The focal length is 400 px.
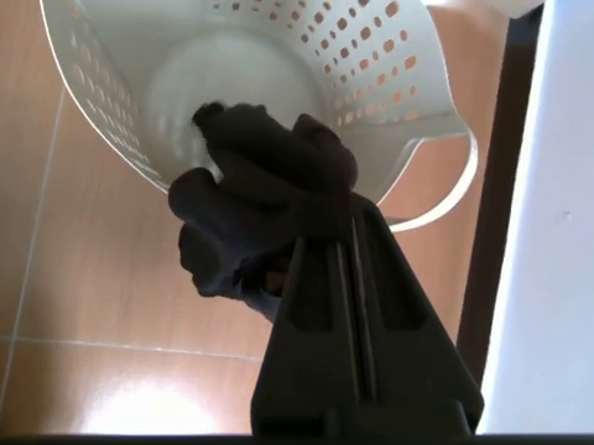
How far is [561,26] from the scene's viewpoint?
74.8 cm

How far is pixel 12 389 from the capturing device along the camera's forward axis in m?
0.634

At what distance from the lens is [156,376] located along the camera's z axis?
2.232 feet

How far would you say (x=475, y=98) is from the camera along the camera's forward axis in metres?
0.839

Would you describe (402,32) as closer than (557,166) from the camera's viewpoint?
Yes

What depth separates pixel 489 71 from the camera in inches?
33.40

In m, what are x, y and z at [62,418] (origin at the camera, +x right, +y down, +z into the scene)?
(-0.376, 0.315, 0.647)

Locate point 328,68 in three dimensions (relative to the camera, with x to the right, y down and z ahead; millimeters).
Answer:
(54, -259, 670)

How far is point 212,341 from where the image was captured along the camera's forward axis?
702mm

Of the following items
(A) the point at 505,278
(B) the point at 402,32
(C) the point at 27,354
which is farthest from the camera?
(A) the point at 505,278

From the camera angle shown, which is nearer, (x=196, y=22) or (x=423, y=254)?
(x=196, y=22)

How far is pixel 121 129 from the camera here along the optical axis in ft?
1.607

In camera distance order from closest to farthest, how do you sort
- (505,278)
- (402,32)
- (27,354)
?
(402,32) < (27,354) < (505,278)

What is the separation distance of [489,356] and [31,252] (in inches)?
33.01

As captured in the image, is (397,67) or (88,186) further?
(88,186)

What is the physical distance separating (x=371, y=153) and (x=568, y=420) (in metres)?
0.523

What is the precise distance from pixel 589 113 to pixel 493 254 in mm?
305

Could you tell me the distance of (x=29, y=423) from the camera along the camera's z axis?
63.8 cm

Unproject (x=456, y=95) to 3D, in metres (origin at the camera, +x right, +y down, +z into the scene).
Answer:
(0.336, -0.267, 0.828)

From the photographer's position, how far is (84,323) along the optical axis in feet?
2.151

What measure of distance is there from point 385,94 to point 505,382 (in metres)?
0.577

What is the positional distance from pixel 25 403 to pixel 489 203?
91.5 centimetres

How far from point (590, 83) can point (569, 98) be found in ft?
0.135
